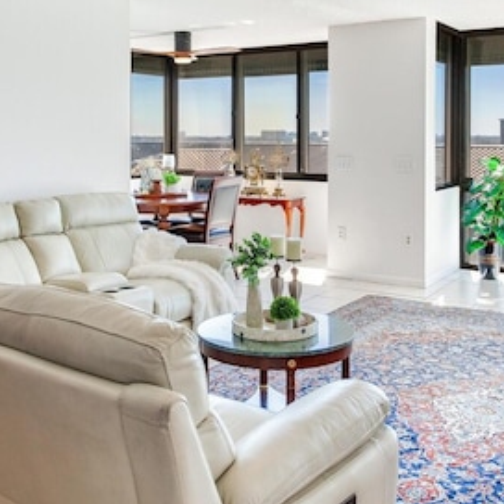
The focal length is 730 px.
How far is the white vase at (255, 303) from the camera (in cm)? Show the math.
Opposite edges: (250, 280), (255, 328)
Actual size ≈ 22.1 cm
Size in the image = sqrt((255 - 250)^2 + (328 - 280)^2) = 48 px
Depth = focal length * actual size / size in the image = 730 * 22.1 / 48 = 336.1 cm
